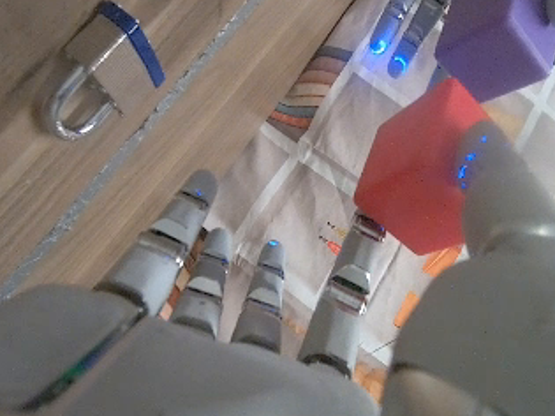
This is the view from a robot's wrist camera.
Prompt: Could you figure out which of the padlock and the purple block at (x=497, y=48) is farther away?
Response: padlock

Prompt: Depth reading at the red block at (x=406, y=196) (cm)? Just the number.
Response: 13.5

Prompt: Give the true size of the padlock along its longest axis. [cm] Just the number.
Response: 6.6

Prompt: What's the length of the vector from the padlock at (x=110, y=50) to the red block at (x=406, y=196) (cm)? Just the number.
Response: 18.5

